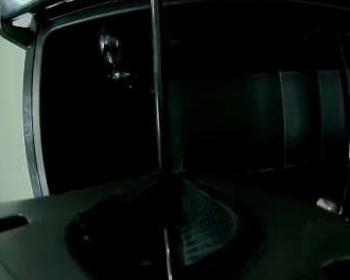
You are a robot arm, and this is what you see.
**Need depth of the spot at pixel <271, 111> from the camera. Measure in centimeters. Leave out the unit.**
39.2

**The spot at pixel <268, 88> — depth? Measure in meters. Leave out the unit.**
0.381

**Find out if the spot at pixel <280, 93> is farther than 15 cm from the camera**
Yes

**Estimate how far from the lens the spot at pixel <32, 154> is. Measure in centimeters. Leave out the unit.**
15.4

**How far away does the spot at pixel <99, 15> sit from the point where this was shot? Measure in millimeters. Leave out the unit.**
116

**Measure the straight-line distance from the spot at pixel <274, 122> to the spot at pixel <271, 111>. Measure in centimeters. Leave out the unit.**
2.9

